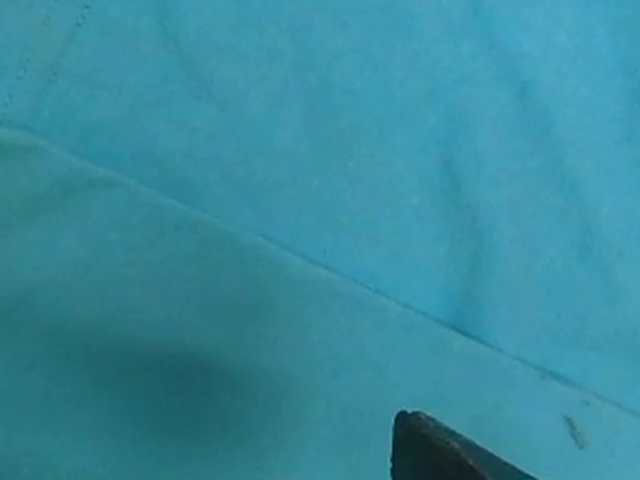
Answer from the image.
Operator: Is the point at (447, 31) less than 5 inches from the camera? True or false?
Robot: False.
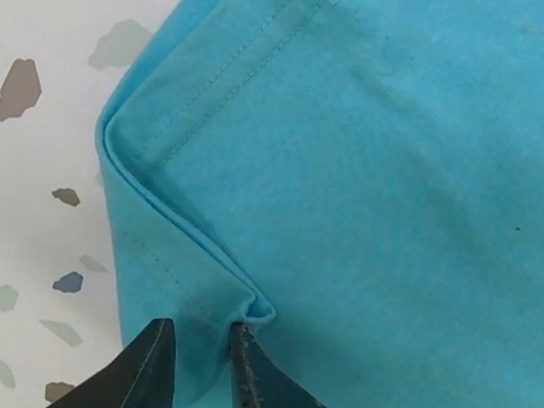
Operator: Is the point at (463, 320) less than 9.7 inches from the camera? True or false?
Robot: True.
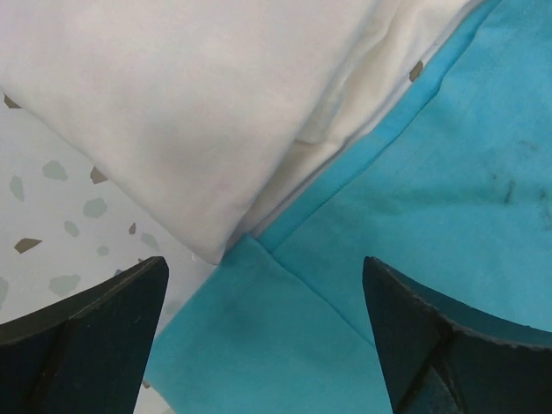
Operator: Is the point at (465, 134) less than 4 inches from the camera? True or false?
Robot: False.
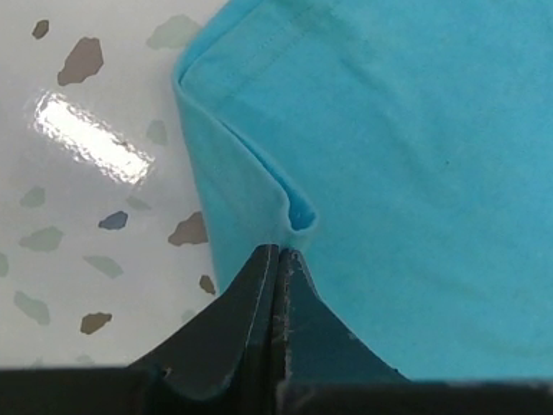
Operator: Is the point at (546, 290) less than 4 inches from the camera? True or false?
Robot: False.
